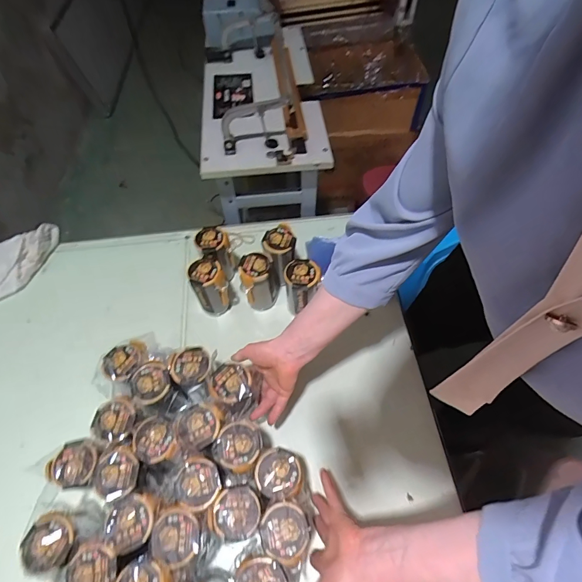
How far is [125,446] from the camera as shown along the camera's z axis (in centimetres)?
55.8

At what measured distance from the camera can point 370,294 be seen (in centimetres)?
49.4

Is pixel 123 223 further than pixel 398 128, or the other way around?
pixel 123 223

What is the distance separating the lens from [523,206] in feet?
0.926

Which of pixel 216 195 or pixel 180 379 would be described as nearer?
pixel 180 379

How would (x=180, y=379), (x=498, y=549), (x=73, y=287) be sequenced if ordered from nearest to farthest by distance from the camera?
(x=498, y=549)
(x=180, y=379)
(x=73, y=287)

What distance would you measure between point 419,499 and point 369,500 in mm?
84

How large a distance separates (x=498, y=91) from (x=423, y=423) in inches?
23.25

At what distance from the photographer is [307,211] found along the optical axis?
3.324ft

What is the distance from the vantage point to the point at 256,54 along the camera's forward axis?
1117 mm

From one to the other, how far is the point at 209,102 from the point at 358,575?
3.524ft

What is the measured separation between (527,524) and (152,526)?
0.451 metres

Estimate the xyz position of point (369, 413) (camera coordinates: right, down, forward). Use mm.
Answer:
(150, 234, 707)

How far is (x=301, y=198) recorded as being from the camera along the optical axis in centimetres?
98.8

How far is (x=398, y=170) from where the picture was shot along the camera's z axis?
408 millimetres

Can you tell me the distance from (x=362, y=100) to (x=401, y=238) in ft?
3.567

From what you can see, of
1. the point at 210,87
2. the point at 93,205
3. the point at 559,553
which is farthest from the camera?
the point at 93,205

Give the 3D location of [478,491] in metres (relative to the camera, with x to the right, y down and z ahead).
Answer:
(0.506, 0.542, 0.996)

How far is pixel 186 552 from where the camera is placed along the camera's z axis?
49.1cm

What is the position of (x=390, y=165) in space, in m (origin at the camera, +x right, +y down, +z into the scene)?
(0.412, -0.518, 1.528)

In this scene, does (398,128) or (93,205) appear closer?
(398,128)

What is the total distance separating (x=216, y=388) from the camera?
60.0cm

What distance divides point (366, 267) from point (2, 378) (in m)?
0.764
